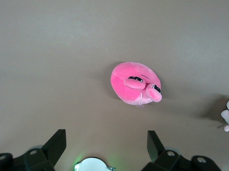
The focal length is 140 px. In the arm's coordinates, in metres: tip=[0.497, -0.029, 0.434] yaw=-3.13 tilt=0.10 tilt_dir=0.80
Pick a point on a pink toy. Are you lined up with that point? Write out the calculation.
Pink toy: at (135, 84)
Going straight down, the gripper lands at: (119, 89)
Error right in the image ≈ 0.052 m
Error up in the image ≈ 0.030 m
Image right, in the arm's axes = (cos(yaw), sin(yaw)) = (cos(-3.13), sin(-3.13)) = (-1.000, -0.012)
Image up, in the arm's axes = (-sin(yaw), cos(yaw)) = (0.012, -1.000)
Move = error right × image right + error up × image up = 0.052 × (-1.000, -0.012) + 0.030 × (0.012, -1.000) = (-0.052, -0.031) m
Goal = tip + move = (0.497, -0.029) + (-0.052, -0.031) = (0.445, -0.060) m
Distance to move = √((-0.052)² + (-0.031)²) = 0.061 m
Lined up (within 0.02 m)? 0.061 ≥ 0.02, so no
